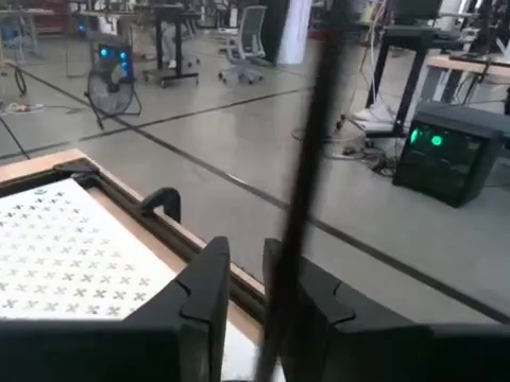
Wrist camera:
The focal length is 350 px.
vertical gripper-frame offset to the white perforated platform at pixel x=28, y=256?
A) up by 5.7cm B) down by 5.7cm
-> B
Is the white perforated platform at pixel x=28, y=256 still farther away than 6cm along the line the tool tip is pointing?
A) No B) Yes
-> B
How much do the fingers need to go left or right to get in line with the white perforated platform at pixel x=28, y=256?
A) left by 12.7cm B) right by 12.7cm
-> A
